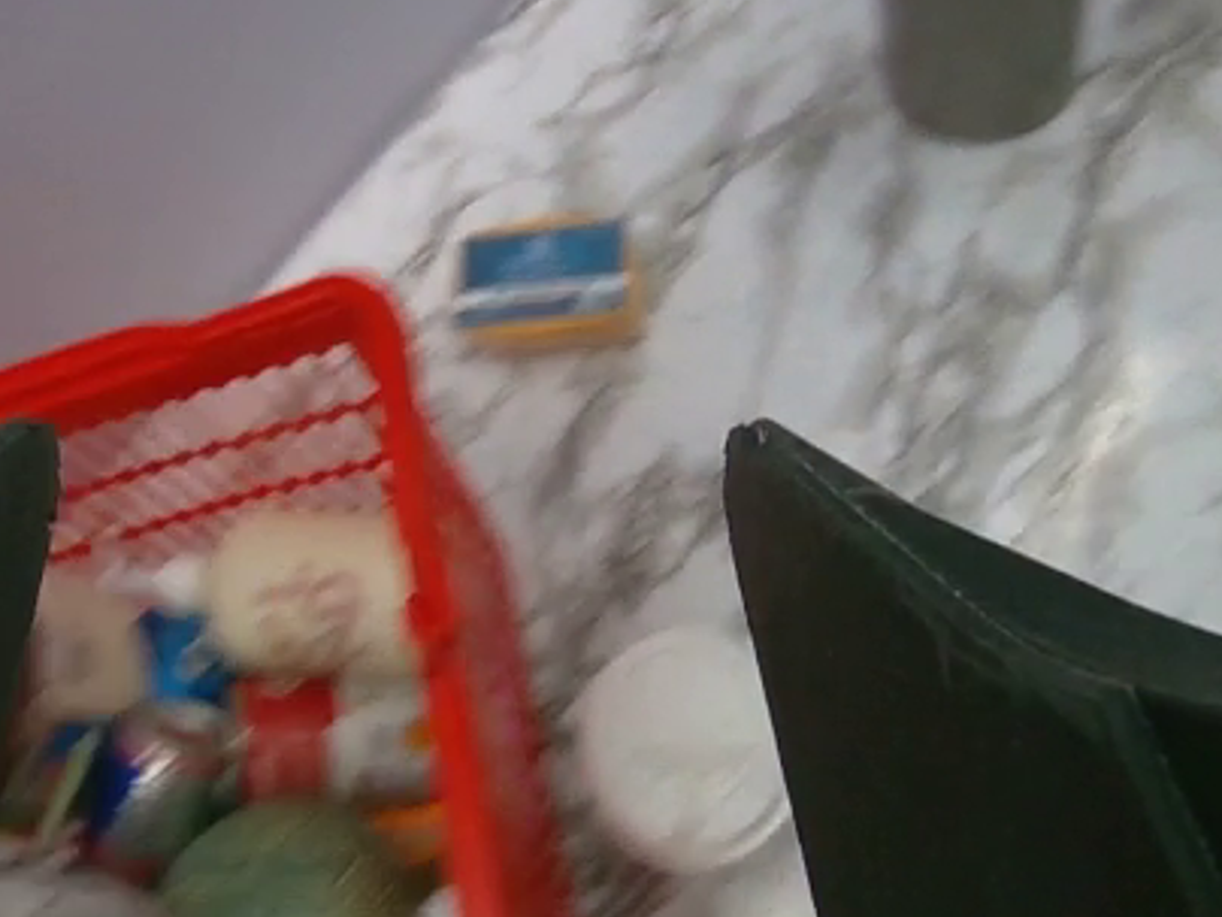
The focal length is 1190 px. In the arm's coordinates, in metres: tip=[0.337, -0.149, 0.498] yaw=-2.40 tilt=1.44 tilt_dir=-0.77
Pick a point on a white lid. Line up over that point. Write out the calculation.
White lid: pixel (676, 730)
Where the gripper would land: (826, 857)
Error right in the image ≈ -0.039 m
Error up in the image ≈ 0.036 m
Image right, in the arm's axes = (cos(yaw), sin(yaw)) = (cos(-2.40), sin(-2.40)) = (-0.737, -0.675)
Image up, in the arm's axes = (-sin(yaw), cos(yaw)) = (0.675, -0.737)
Move = error right × image right + error up × image up = -0.039 × (-0.737, -0.675) + 0.036 × (0.675, -0.737) = (0.053, 0.000) m
Target = tip + move = (0.337, -0.149) + (0.053, 0.000) = (0.390, -0.149) m
Length of the move = √(0.053² + 0.000²) = 0.053 m
Already lined up (within 0.02 m)? 0.053 ≥ 0.02, so no
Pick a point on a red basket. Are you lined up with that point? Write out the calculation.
Red basket: pixel (279, 397)
Where the gripper would land: (826, 857)
Error right in the image ≈ -0.205 m
Error up in the image ≈ 0.193 m
Image right, in the arm's axes = (cos(yaw), sin(yaw)) = (cos(-2.40), sin(-2.40)) = (-0.737, -0.675)
Image up, in the arm's axes = (-sin(yaw), cos(yaw)) = (0.675, -0.737)
Move = error right × image right + error up × image up = -0.205 × (-0.737, -0.675) + 0.193 × (0.675, -0.737) = (0.281, -0.004) m
Target = tip + move = (0.337, -0.149) + (0.281, -0.004) = (0.618, -0.153) m
Length of the move = √(0.281² + (-0.004)²) = 0.281 m
Lined up (within 0.02 m)? 0.281 ≥ 0.02, so no
